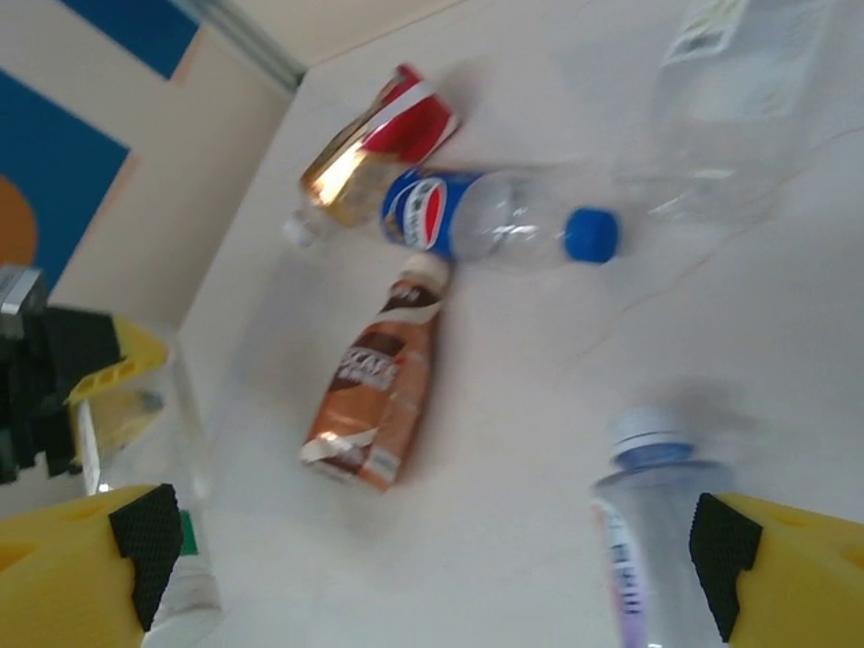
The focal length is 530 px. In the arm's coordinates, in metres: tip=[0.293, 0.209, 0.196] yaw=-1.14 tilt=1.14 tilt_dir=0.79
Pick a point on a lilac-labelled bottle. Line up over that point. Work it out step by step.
Lilac-labelled bottle: pixel (654, 539)
Spot straight below the gripper: (657, 578)
Offset right in the picture ≈ 0.001 m
Offset up in the picture ≈ 0.013 m
Picture right, in the arm's axes = (cos(yaw), sin(yaw)) = (cos(-1.14), sin(-1.14)) = (0.418, -0.909)
Picture up, in the arm's axes = (-sin(yaw), cos(yaw)) = (0.909, 0.418)
Move = offset right · picture right + offset up · picture up = 0.001 · (0.418, -0.909) + 0.013 · (0.909, 0.418) = (0.012, 0.005) m
Goal = tip + move = (0.293, 0.209) + (0.012, 0.005) = (0.305, 0.214) m
Length of the move = √(0.012² + 0.005²) = 0.013 m
Lined up already (within 0.02 m)? 0.013 < 0.02, so yes
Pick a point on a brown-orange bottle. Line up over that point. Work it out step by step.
Brown-orange bottle: pixel (378, 392)
Spot straight below the gripper: (657, 578)
Offset right in the picture ≈ -0.141 m
Offset up in the picture ≈ 0.109 m
Picture right, in the arm's axes = (cos(yaw), sin(yaw)) = (cos(-1.14), sin(-1.14)) = (0.418, -0.909)
Picture up, in the arm's axes = (-sin(yaw), cos(yaw)) = (0.909, 0.418)
Move = offset right · picture right + offset up · picture up = -0.141 · (0.418, -0.909) + 0.109 · (0.909, 0.418) = (0.040, 0.174) m
Goal = tip + move = (0.293, 0.209) + (0.040, 0.174) = (0.333, 0.383) m
Length of the move = √(0.040² + 0.174²) = 0.179 m
Lined up already (within 0.02 m)? 0.179 ≥ 0.02, so no
